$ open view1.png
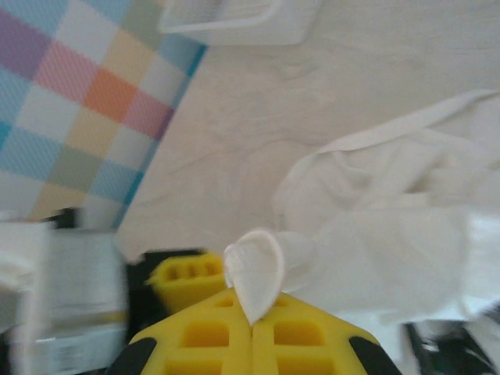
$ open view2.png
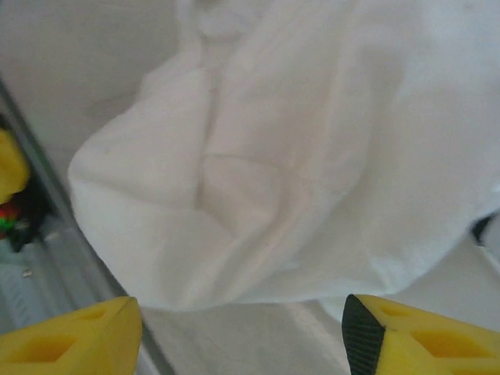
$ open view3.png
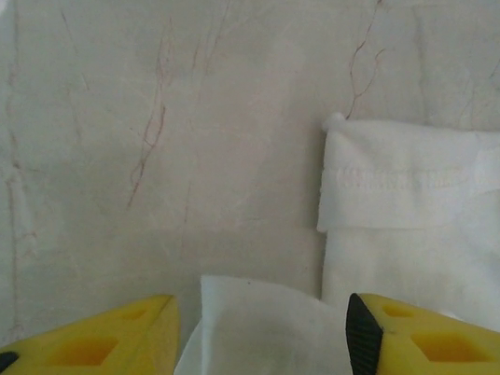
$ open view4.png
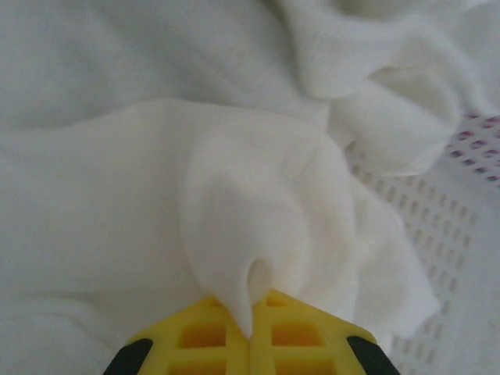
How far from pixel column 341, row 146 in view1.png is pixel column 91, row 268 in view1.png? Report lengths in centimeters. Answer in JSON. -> {"result_cm": 33.5}
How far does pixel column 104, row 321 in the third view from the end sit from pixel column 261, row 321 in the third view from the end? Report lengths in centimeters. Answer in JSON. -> {"result_cm": 13.6}
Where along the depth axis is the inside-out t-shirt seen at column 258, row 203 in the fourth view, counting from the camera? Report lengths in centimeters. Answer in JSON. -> {"result_cm": 8.5}
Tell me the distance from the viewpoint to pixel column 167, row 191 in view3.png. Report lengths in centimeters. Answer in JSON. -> {"result_cm": 11.2}
